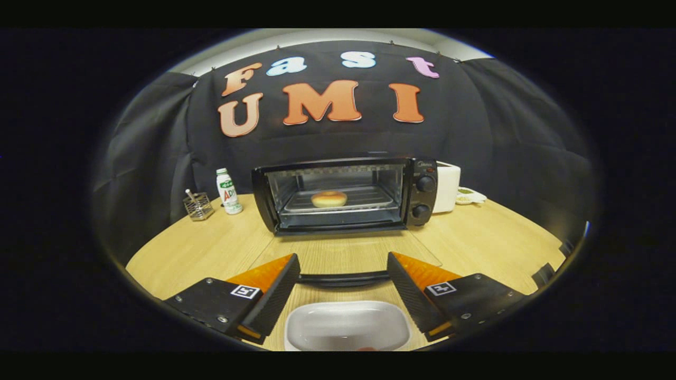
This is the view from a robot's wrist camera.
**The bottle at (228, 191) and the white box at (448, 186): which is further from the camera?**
bottle

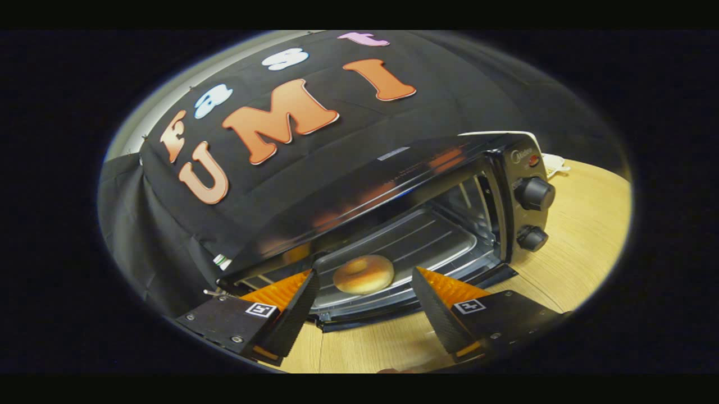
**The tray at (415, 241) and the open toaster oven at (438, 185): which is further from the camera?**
tray

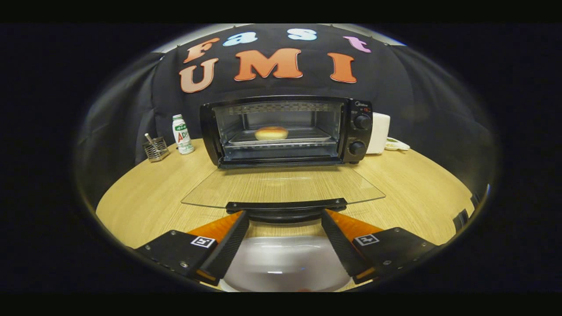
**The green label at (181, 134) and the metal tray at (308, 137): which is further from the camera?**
green label

